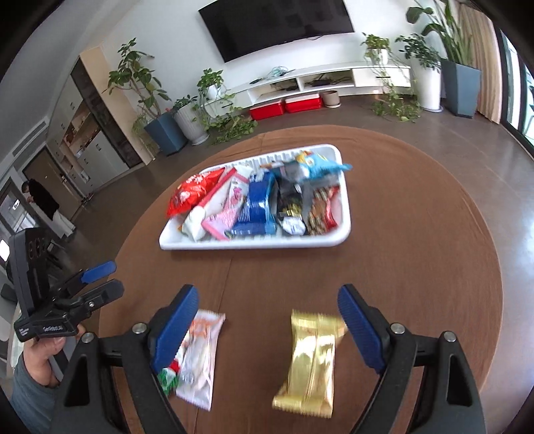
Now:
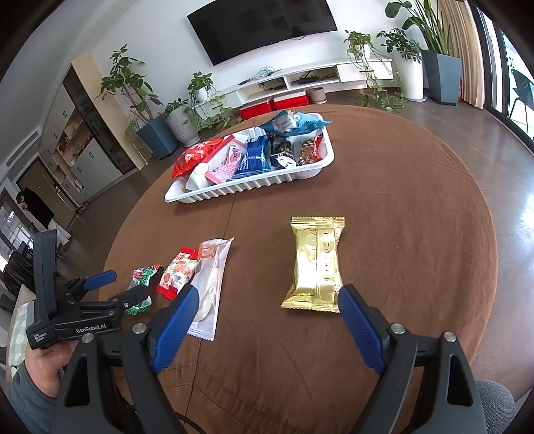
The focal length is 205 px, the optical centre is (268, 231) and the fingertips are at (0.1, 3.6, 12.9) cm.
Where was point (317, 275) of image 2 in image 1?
[310, 378]
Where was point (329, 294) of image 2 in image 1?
[318, 398]
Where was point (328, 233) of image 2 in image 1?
[328, 336]
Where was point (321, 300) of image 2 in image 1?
[310, 402]
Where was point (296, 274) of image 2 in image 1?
[290, 372]
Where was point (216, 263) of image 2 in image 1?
[208, 341]
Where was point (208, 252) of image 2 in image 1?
[200, 329]
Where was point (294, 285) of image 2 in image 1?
[287, 383]
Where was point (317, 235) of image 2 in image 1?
[316, 337]
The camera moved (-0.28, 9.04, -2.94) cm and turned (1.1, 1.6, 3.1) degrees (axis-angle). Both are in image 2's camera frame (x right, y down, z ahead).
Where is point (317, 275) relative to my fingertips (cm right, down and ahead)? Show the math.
Same point in image 1: (310, 378)
Lens distortion: too large to triangulate
Depth ≈ 16.3 cm
Right of the camera ≈ 4.1 cm
Down from the camera ≈ 3.6 cm
Offset = (right, down, depth) - fingertips = (4.1, 3.6, 16.3) - (0.1, 3.6, 12.9) = (4.0, 0.0, 3.4) cm
Between the fingers? no
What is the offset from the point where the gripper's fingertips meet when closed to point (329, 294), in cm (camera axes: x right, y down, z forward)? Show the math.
Same point in image 1: (318, 398)
Lens distortion: too large to triangulate
Depth ≈ 15.2 cm
Right of the camera ≈ 4.9 cm
Down from the camera ≈ 5.0 cm
Offset = (right, down, depth) - fingertips = (4.9, 5.0, 15.2) - (0.1, 3.6, 12.9) = (4.8, 1.4, 2.3) cm
Between the fingers? no
